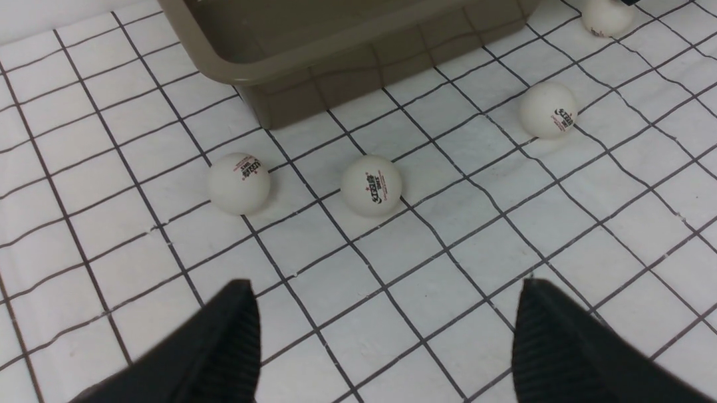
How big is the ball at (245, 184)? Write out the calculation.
Actual span ≈ 3.9 cm
Edge pixels: (207, 184), (270, 184)
Span in the image = 270 - 207 = 63 px
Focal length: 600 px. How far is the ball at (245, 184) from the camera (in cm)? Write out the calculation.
Distance = focal length × actual span / span in the image = 600 × 3.9 / 63 = 37.1 cm
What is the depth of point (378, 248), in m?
0.384
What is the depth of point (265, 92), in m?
0.386
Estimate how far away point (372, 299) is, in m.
0.363
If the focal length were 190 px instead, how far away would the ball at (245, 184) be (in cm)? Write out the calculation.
Distance = focal length × actual span / span in the image = 190 × 3.9 / 63 = 11.8 cm
